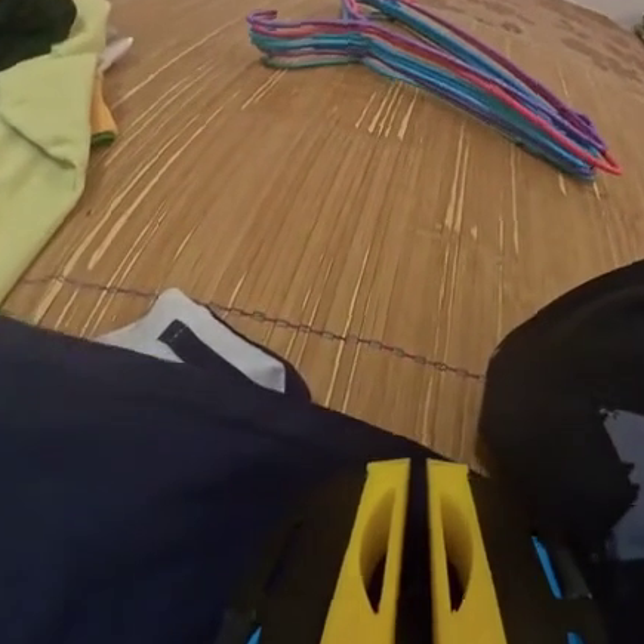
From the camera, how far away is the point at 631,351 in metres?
0.118

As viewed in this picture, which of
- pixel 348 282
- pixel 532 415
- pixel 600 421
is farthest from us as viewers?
pixel 348 282

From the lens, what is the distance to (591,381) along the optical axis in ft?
0.405

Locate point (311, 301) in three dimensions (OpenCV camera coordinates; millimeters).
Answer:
(-6, -11, 231)

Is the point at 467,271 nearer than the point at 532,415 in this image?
No

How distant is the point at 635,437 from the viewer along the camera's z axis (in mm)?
99

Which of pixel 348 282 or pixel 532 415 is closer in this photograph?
pixel 532 415

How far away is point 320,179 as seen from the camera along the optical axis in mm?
295

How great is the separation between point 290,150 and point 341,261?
120 millimetres

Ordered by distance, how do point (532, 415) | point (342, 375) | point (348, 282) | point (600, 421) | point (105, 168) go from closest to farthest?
point (600, 421), point (532, 415), point (342, 375), point (348, 282), point (105, 168)

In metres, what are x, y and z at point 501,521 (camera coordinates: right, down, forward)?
(0.039, 0.042, 0.078)

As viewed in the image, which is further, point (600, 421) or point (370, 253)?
point (370, 253)

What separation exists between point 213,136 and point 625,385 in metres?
0.324

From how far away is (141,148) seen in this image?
1.030 feet

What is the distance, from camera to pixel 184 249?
0.249 meters

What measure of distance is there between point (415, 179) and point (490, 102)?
0.145 m

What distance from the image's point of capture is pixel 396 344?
0.717 ft

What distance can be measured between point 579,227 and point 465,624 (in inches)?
13.31

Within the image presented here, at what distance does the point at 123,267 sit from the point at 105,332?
0.045 meters

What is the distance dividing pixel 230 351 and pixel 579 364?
0.145m

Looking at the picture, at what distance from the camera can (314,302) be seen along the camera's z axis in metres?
0.231

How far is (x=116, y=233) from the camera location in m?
0.257

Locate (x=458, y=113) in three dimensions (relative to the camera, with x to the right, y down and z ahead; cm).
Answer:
(12.0, -21.2, 38.4)
